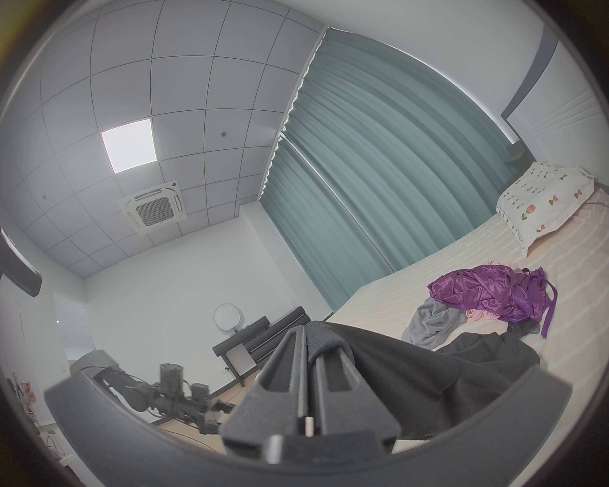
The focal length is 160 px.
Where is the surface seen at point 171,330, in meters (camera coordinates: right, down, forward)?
(-2.257, 1.472, 2.107)

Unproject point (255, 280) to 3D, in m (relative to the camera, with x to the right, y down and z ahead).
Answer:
(-0.939, 0.698, 3.066)

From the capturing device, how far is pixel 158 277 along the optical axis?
7.818ft

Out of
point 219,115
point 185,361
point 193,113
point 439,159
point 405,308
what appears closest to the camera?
point 405,308

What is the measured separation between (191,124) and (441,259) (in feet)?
8.913

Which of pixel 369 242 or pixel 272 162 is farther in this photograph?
pixel 272 162

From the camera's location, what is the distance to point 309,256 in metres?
2.893

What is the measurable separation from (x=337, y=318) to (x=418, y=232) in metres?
1.133

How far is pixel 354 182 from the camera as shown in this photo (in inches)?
69.26

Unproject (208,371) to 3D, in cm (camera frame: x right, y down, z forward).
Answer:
(-157.5, 209.8, 205.4)

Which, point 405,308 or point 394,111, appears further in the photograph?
point 394,111

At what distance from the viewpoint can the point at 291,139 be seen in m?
2.194

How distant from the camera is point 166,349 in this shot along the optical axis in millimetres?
1938

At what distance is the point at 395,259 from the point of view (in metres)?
1.720

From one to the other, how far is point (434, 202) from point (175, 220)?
11.979ft

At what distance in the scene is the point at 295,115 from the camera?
1.951m

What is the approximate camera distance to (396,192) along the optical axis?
1449 mm

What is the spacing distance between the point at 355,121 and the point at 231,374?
155.28 inches

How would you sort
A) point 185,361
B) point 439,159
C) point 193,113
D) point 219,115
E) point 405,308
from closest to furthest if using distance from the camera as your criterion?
point 405,308 < point 439,159 < point 193,113 < point 219,115 < point 185,361

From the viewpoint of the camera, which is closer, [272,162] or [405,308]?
[405,308]

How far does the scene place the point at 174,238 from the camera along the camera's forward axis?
279.1 centimetres

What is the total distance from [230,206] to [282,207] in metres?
1.123

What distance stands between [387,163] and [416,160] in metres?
0.280
